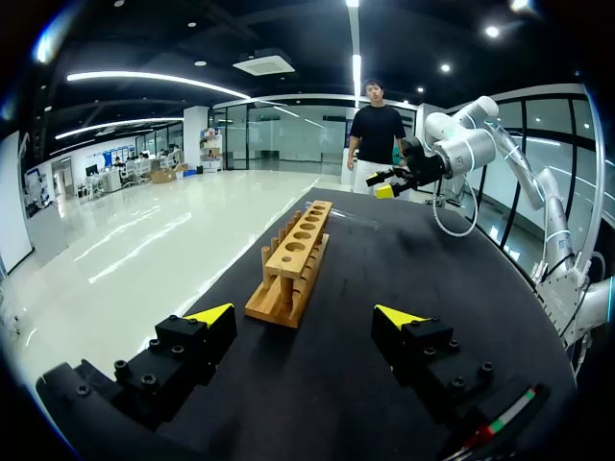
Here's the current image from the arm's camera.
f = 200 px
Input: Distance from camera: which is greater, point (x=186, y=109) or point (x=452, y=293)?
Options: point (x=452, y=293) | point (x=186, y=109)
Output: point (x=186, y=109)
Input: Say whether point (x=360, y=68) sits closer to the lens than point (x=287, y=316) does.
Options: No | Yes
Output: No
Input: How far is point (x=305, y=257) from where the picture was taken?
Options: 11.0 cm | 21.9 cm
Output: 21.9 cm
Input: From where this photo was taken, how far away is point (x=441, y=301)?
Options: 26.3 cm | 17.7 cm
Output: 26.3 cm
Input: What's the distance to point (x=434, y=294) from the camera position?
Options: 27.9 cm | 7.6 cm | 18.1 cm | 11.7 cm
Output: 27.9 cm
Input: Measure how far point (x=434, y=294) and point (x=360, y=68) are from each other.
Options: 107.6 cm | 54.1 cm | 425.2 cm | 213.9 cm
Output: 425.2 cm
